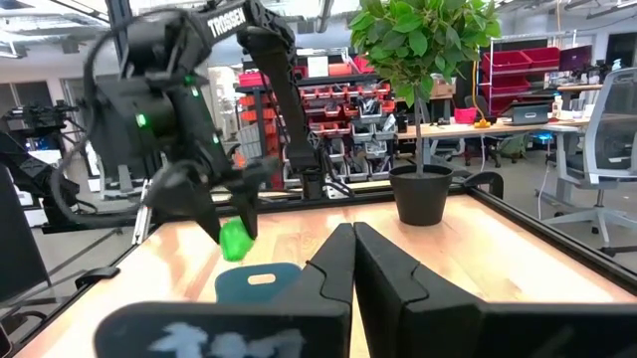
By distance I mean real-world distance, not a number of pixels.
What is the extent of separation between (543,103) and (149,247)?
263.9 centimetres

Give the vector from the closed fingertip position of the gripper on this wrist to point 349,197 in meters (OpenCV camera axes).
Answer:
(0.060, 0.022, 0.645)

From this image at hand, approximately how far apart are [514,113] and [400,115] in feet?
2.72

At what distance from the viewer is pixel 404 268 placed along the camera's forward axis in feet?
0.23

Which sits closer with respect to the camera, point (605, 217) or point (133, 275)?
point (133, 275)

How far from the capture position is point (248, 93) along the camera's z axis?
2.48m

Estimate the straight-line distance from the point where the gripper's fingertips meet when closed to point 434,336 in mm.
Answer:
63

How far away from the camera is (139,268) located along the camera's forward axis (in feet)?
1.75

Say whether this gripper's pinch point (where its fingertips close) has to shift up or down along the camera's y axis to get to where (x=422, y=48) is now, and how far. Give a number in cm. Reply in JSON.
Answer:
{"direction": "up", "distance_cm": 20.7}

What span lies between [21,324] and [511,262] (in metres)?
0.63

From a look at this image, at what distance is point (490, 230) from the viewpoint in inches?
22.06

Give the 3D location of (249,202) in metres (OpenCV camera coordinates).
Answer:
(-0.089, 0.028, 0.407)

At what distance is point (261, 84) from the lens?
2.35m

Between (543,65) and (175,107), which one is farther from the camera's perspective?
(543,65)

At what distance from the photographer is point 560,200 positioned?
245.2cm

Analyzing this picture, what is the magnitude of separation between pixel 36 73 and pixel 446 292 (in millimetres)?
5889

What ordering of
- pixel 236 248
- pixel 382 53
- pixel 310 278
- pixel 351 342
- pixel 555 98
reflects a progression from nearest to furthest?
pixel 310 278 < pixel 351 342 < pixel 236 248 < pixel 382 53 < pixel 555 98

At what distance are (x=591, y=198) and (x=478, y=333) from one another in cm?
315.4

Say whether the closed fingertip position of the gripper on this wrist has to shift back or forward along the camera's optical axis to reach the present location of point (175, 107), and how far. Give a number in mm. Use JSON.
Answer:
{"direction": "forward", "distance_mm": 242}

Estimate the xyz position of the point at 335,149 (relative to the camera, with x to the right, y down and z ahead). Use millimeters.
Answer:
(117, -220, 2318)

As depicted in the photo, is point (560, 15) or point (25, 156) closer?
point (25, 156)

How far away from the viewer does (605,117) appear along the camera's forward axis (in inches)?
70.27

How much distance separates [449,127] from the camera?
2.51 m

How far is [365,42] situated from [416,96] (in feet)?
0.41

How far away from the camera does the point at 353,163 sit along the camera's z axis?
231.8cm

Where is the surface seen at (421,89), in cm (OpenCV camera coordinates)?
(16.5, -14.6, 51.9)

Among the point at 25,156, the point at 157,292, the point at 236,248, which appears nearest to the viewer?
the point at 236,248
